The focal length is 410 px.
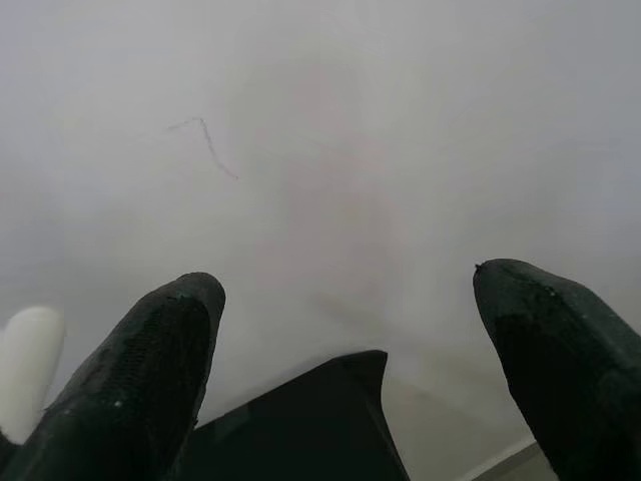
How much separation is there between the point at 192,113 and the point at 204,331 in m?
0.205

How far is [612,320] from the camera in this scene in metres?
0.066

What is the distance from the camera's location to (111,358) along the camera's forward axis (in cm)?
6.5

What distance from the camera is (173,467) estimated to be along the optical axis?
7.1cm

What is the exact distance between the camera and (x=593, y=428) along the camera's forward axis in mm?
64

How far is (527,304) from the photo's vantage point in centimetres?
7.8

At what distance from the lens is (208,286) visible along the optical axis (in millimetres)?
93

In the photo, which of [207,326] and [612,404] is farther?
[207,326]

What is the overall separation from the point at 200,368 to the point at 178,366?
0.035ft

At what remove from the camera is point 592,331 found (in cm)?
6.5

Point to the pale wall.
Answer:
[331, 150]

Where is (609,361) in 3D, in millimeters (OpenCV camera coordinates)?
(42, 18, 61)

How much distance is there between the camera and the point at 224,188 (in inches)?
11.27

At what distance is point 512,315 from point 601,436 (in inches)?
0.98

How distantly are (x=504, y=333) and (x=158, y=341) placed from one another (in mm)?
68

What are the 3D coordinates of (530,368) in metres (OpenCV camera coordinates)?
(0.039, 0.024, 0.078)
